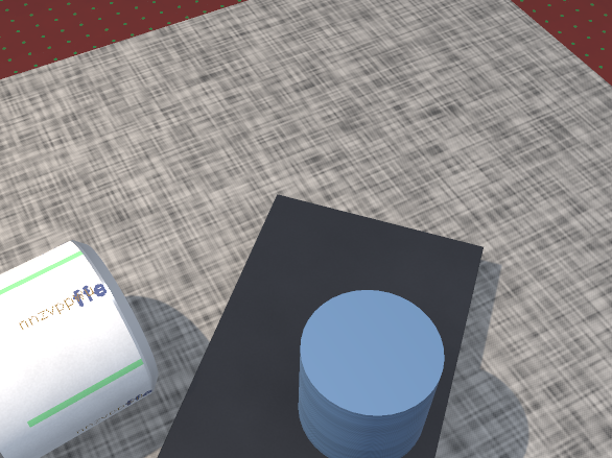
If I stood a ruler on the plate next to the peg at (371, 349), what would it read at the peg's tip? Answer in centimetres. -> 4 centimetres.
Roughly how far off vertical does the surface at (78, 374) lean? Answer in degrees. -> 36 degrees.
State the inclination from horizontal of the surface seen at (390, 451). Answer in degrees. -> 90 degrees.
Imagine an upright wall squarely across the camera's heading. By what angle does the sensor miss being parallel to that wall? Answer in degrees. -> 51 degrees.
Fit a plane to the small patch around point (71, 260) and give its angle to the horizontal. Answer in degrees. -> 14 degrees.
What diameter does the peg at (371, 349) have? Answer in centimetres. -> 5 centimetres.
